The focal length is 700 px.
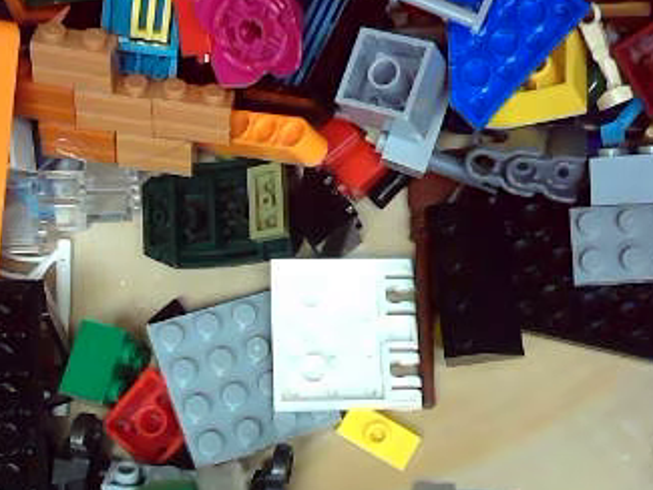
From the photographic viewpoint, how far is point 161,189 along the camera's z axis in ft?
0.70

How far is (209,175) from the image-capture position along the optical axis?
213 mm

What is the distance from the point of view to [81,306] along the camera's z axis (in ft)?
0.71

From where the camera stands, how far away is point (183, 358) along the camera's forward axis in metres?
0.20

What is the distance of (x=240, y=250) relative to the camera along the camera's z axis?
210mm

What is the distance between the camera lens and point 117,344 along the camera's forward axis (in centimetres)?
20.3

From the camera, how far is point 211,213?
0.691 feet

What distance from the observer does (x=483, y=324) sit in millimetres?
201
